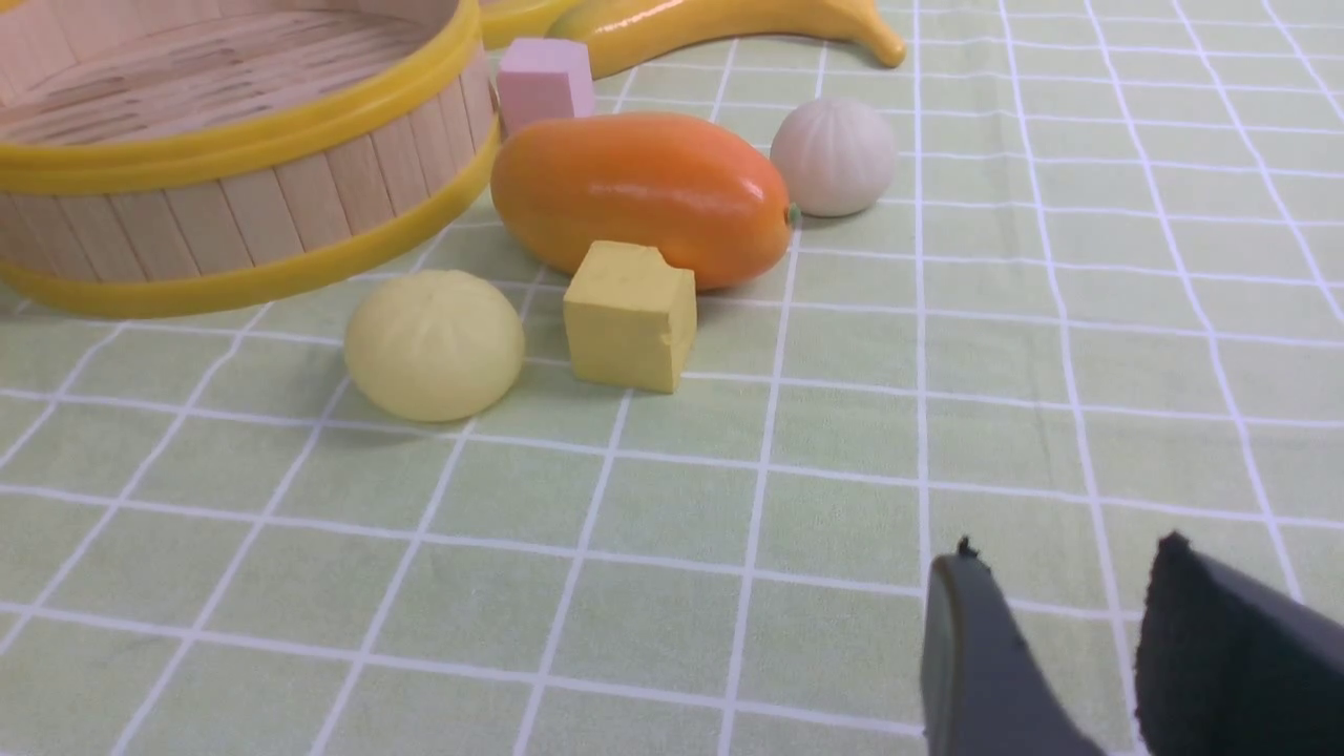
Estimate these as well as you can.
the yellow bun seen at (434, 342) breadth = 0.055m
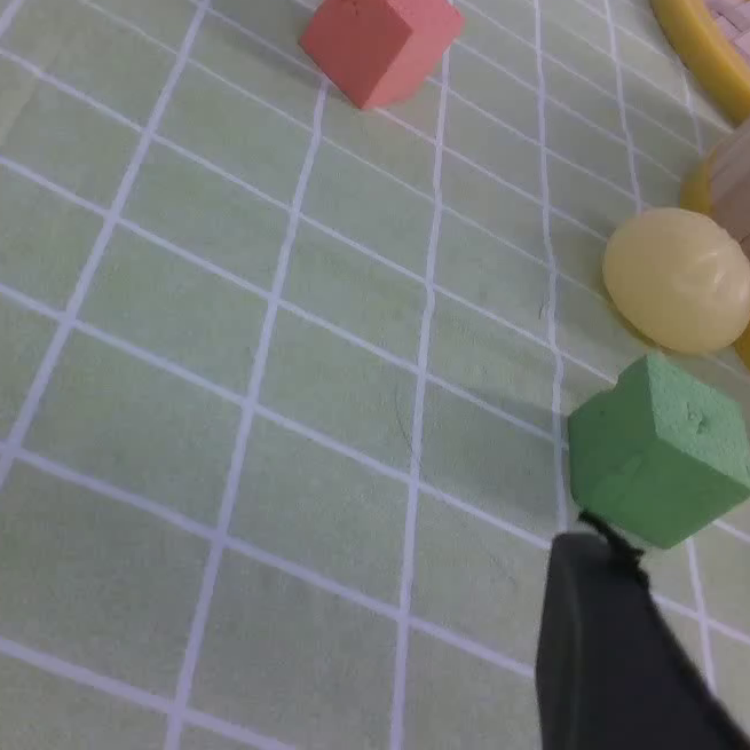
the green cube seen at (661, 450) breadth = 0.053m
